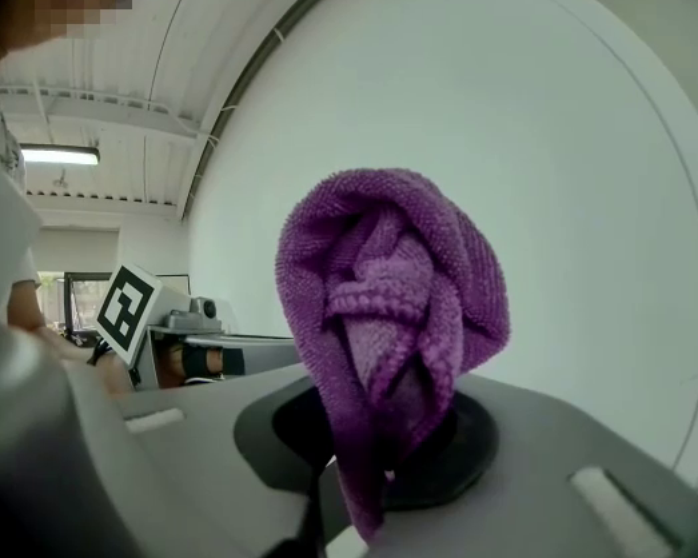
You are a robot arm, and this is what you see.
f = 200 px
The distance from the camera to the purple cloth located at [391, 305] is six centimetres.
Between the purple cloth located at [391, 305] and point [295, 314], the distance is three centimetres.
Comparing point [367, 410] with point [539, 290], the nearer to the camera is point [367, 410].
From where the picture was taken, point [251, 315] is about eighty-four centimetres away.
Point [378, 425] is at a depth of seven centimetres.
The distance from the camera to point [295, 314] is seven centimetres.
Point [340, 387] has a depth from the camera of seven centimetres.
